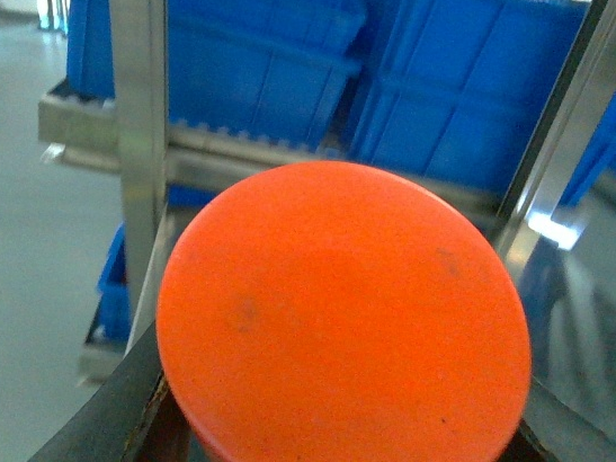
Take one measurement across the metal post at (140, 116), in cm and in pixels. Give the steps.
Physical span ≈ 6.6 cm
Edges: (116, 117), (166, 116)
Span in the image = √((166 - 116)² + (117 - 116)²) = 50 px
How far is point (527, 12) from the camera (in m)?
0.653
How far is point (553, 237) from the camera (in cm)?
77.0
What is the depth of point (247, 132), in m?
0.788
